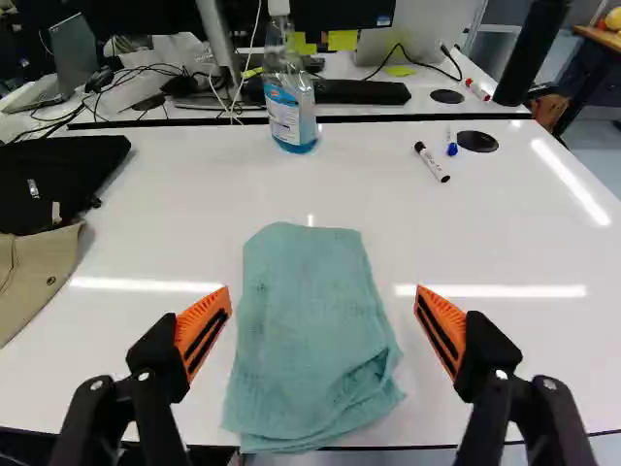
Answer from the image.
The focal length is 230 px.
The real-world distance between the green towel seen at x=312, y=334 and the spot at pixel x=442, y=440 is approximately 14.8 cm.
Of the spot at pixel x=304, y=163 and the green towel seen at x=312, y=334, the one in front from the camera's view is the green towel seen at x=312, y=334.
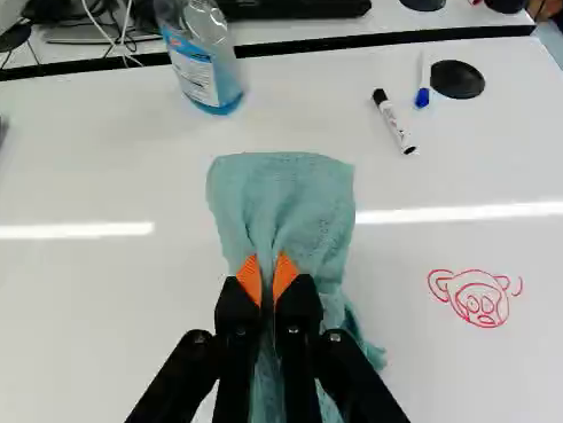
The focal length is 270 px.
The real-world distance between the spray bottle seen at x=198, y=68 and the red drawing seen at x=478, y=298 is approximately 44.4 cm.
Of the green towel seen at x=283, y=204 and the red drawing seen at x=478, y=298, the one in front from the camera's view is the green towel.
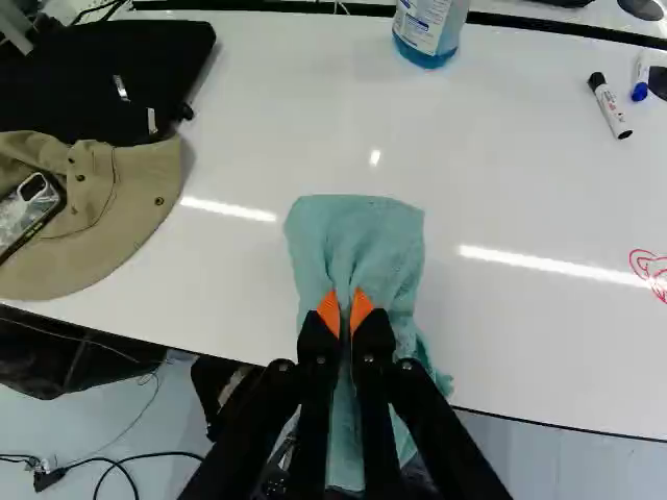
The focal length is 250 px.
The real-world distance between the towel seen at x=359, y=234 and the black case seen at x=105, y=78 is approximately 45.6 cm.
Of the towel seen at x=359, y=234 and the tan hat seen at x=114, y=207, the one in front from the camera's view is the towel.
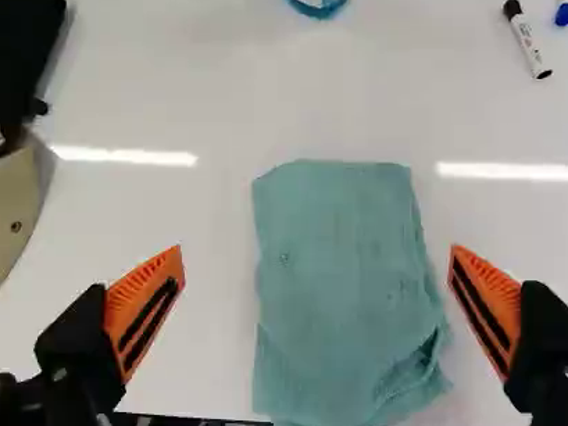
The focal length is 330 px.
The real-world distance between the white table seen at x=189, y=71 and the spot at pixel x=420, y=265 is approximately 36.0 cm.
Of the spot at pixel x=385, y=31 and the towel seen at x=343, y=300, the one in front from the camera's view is the towel seen at x=343, y=300.
